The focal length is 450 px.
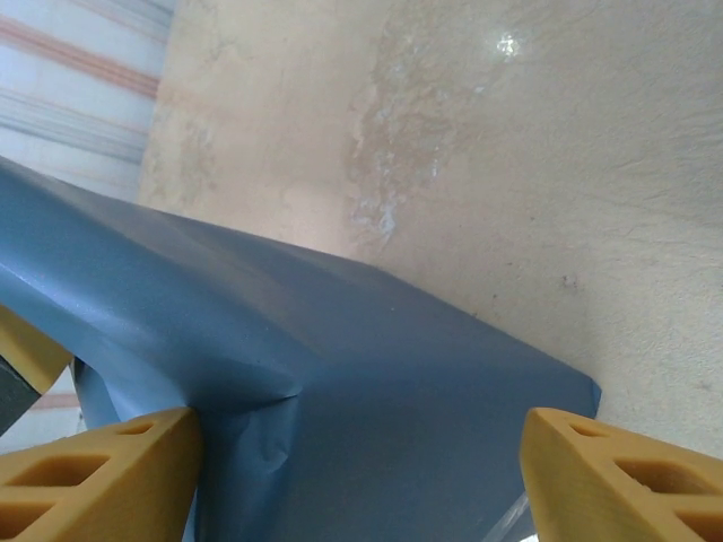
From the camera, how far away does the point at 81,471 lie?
0.073 m

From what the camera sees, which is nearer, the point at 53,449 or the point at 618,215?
the point at 53,449

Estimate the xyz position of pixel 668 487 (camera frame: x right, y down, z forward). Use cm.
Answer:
(5.0, 3.5, 7.1)

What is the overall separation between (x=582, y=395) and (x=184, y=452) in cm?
14.3

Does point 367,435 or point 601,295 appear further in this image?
point 601,295

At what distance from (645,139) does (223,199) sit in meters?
0.367

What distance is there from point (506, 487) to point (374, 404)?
0.079m

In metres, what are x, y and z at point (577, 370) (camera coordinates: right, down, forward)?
(0.087, 0.041, 0.176)

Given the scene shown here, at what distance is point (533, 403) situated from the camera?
0.470 ft

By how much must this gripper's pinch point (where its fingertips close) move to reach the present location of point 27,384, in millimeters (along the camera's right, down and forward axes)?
(-106, 3, 46)

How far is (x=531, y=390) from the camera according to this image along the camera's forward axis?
143mm

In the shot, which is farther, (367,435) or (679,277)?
(679,277)

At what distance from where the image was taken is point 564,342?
0.610 feet

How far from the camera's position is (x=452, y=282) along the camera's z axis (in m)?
0.231

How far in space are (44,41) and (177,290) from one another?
714 millimetres

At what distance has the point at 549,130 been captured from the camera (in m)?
0.202

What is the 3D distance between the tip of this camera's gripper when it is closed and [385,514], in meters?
0.026

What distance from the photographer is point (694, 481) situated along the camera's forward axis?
0.066 meters

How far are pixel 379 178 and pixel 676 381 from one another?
0.187m

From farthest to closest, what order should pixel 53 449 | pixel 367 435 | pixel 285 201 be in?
pixel 285 201 > pixel 367 435 > pixel 53 449

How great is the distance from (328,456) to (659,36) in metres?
0.199

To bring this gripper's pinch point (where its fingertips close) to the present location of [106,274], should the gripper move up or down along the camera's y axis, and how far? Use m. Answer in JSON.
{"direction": "up", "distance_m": 0.033}

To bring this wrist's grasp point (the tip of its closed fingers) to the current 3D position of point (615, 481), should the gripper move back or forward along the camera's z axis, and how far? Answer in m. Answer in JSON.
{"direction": "back", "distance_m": 0.031}

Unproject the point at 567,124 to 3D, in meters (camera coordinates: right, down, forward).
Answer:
(0.093, -0.064, 0.196)

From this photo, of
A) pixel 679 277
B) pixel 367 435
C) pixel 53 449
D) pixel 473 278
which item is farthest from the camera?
pixel 473 278

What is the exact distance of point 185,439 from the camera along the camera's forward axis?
0.087m

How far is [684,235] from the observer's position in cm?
16.0
